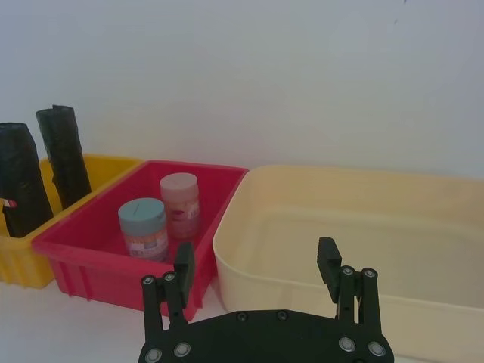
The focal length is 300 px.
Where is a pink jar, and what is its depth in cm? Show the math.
Location: (178, 187)
Edges: (178, 173), (181, 238)
Apparent span = sqrt((181 - 178)^2 + (238 - 173)^2) = 65 px
Real span ≈ 8.7 cm
Depth = focal length * real span / apparent span = 300 * 8.7 / 65 = 40.2 cm
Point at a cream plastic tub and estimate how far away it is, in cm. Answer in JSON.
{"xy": [412, 227], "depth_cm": 42.9}
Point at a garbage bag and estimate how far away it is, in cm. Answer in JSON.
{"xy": [57, 124], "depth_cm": 40.6}
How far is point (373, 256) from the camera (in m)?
0.378
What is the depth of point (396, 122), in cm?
44.5
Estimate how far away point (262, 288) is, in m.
0.239
